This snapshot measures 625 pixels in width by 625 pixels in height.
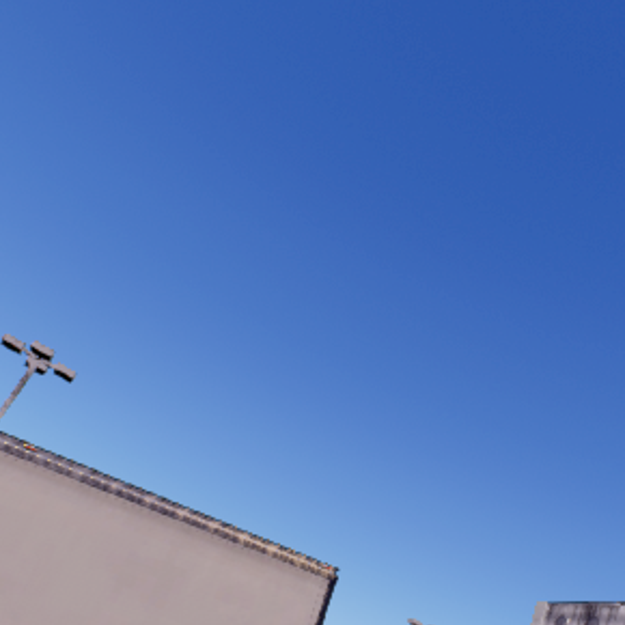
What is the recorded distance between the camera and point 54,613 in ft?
29.3

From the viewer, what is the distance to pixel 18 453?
948cm

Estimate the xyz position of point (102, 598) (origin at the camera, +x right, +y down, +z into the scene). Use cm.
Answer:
(-278, 391, 919)

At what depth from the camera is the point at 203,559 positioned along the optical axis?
9.91m

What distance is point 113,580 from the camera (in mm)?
9327

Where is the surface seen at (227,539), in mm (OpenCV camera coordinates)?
(-1241, 3484, 10147)

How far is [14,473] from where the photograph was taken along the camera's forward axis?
369 inches

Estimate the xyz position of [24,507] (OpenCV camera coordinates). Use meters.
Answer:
(-3.65, 2.64, 9.27)

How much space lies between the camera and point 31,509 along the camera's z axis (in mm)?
9290

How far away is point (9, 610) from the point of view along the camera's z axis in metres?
8.74

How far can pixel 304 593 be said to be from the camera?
10.3 metres

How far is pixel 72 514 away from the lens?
9.46 metres
